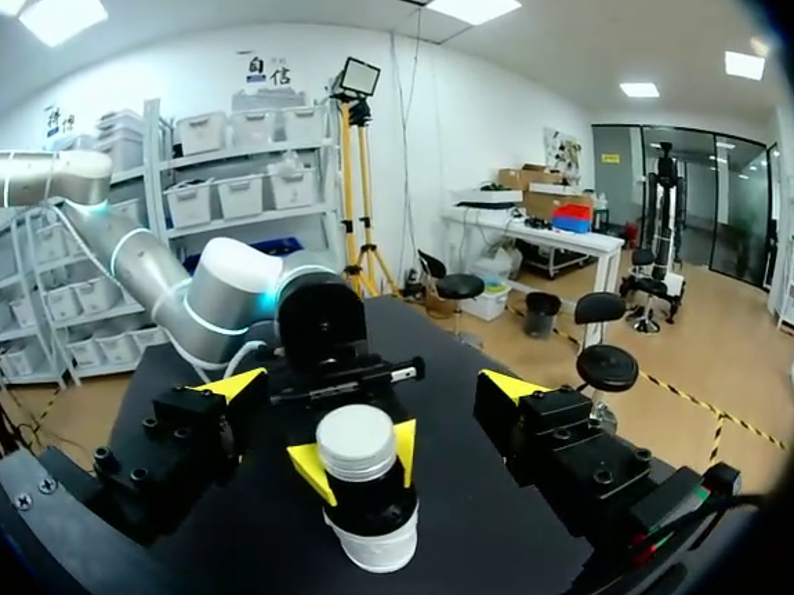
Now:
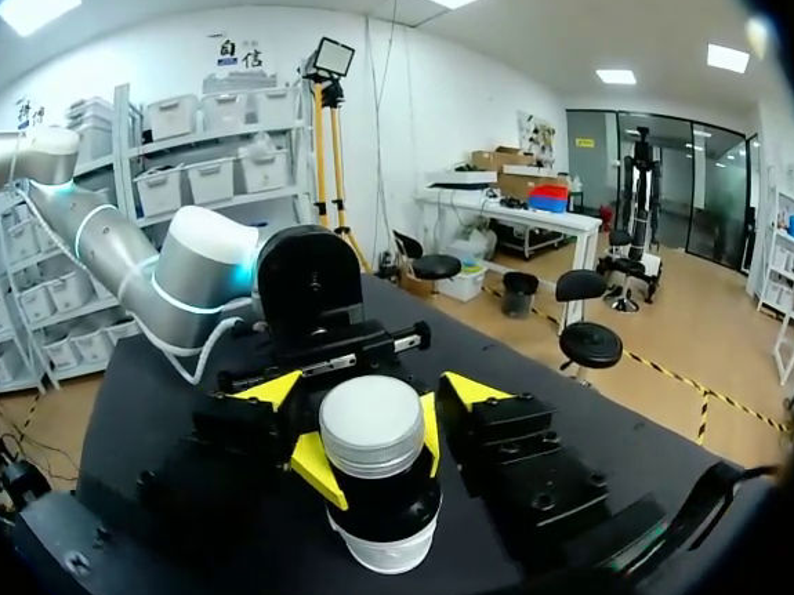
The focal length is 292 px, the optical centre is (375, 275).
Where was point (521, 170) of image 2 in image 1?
[546, 188]
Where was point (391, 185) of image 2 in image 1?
[418, 203]
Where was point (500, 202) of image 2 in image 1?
[525, 222]
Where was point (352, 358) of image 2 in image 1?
[355, 385]
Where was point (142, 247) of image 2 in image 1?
[175, 271]
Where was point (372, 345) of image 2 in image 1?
[370, 376]
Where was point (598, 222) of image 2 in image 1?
[620, 243]
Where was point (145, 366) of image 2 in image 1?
[173, 376]
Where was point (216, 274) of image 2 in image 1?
[242, 300]
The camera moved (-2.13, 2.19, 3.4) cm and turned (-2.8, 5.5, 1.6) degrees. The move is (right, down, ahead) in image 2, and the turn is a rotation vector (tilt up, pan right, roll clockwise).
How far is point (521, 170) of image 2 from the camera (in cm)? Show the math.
Match in image 1: (546, 188)
Lens distortion: too large to triangulate
Estimated depth ≈ 253.4 cm
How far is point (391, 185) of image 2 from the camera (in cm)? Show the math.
Match in image 1: (418, 203)
Lens distortion: small
With the camera's turn undone = (418, 203) rotated by (2.8, -5.5, -1.6) degrees = (388, 188)
Parallax in x = 388 - 391 = -3 px, too small to triangulate
Estimated depth ≈ 255.2 cm
